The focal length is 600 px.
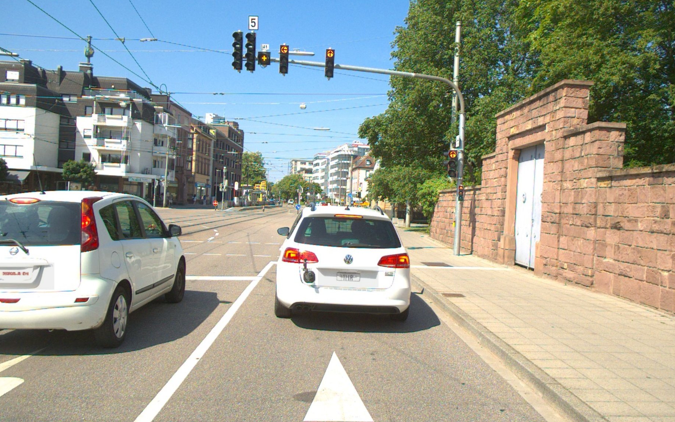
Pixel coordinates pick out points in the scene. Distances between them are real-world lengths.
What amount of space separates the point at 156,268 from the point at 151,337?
3.33 ft

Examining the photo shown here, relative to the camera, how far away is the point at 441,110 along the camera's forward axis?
2995cm

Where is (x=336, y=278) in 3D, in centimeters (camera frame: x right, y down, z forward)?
(0, 76, 711)

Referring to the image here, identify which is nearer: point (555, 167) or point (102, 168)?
point (555, 167)

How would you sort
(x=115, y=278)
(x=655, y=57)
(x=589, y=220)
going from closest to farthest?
1. (x=115, y=278)
2. (x=589, y=220)
3. (x=655, y=57)

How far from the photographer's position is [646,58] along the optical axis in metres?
16.3

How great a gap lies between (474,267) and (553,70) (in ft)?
23.8

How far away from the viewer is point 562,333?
6.72 metres

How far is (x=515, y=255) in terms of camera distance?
50.6ft

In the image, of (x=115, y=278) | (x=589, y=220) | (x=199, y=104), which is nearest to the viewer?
(x=115, y=278)

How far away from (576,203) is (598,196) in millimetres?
777

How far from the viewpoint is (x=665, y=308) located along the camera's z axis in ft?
27.5

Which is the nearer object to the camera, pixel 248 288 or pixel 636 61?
pixel 248 288

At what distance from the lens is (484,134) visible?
992 inches

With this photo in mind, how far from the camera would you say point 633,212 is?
30.7ft

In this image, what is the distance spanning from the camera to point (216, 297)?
919cm

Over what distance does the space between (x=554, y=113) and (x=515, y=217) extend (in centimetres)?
368

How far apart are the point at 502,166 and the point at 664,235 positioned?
785cm

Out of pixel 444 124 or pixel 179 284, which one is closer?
pixel 179 284

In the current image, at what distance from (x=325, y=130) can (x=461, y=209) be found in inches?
1749

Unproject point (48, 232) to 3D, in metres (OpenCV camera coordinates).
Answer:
(-2.95, 0.20, 6.13)

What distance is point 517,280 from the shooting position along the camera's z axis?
11810 millimetres

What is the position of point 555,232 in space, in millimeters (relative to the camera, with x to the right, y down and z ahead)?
(4479, 421, 12228)
